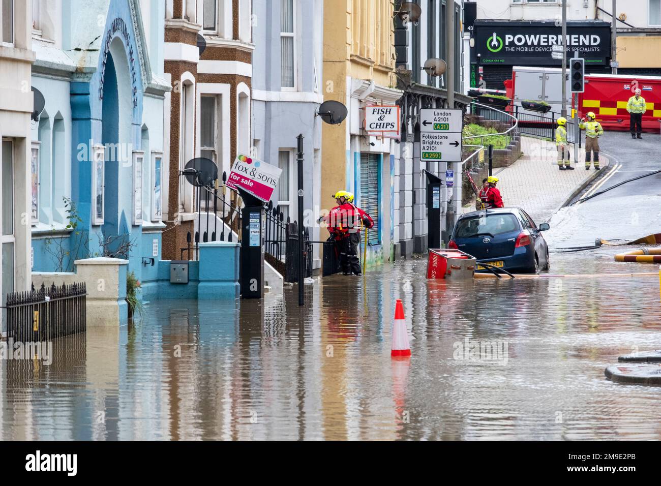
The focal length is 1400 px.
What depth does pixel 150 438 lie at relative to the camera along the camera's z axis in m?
10.0

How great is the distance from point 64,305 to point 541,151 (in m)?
44.7

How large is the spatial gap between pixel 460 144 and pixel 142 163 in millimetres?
13182

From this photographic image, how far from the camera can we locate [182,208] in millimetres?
25141

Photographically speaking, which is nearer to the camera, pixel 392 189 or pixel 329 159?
pixel 329 159

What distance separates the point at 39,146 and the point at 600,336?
769cm

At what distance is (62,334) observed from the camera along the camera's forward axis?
16.5 m

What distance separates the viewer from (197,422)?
10.7m

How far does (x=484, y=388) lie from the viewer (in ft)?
41.0

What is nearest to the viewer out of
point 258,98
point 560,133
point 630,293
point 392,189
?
point 630,293

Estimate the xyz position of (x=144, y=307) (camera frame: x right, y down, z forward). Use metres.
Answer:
(-2.78, 0.97, 20.86)

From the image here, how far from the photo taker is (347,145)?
107 feet

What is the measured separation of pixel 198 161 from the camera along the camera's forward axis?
2345cm

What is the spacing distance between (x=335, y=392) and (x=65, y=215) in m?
8.23

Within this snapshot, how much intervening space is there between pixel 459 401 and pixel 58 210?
9.10 meters

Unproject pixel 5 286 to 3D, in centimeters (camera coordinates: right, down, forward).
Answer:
(-387, 52, 1659)

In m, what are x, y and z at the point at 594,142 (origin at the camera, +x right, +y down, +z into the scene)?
(9.92, -3.78, 52.50)

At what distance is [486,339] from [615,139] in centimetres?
4693

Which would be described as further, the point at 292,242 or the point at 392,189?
the point at 392,189

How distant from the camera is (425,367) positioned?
14.1 m

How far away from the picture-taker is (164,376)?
43.3 feet
